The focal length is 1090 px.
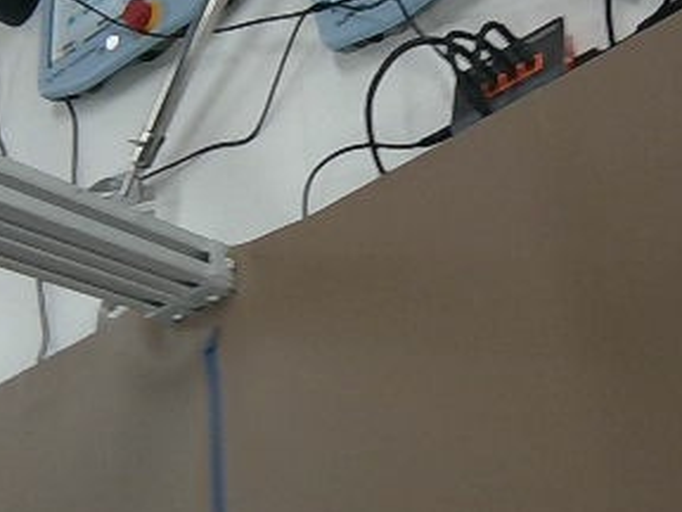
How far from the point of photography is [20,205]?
61.0 centimetres

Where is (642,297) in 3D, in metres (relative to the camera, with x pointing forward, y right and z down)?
(0.524, 0.147, 0.021)

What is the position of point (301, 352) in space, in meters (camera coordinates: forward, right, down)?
(0.670, -0.023, 0.058)

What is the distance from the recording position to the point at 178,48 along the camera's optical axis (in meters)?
1.05

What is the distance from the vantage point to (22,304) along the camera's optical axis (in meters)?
1.09

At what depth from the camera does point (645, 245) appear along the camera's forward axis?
0.53 metres

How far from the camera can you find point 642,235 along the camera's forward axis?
1.751 feet

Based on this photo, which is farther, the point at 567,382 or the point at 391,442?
the point at 391,442

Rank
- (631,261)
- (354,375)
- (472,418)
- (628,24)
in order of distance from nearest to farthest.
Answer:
(631,261) → (472,418) → (354,375) → (628,24)

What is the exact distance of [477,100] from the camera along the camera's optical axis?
668 mm

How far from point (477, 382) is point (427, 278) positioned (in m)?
0.07

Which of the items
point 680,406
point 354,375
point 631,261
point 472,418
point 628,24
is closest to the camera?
point 680,406

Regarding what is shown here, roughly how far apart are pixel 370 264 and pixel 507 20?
9.22 inches

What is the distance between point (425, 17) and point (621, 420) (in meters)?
0.41

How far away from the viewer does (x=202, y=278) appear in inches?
27.64

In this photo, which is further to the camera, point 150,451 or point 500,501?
point 150,451

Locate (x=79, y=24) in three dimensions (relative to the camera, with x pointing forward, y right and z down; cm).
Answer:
(114.0, -26.5, -23.6)

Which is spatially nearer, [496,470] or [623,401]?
[623,401]

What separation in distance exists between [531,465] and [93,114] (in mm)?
709

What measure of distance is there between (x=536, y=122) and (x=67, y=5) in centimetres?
72.2

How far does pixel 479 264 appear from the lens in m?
0.60

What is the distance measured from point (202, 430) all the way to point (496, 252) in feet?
0.77

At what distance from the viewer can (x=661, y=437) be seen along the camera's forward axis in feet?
1.64
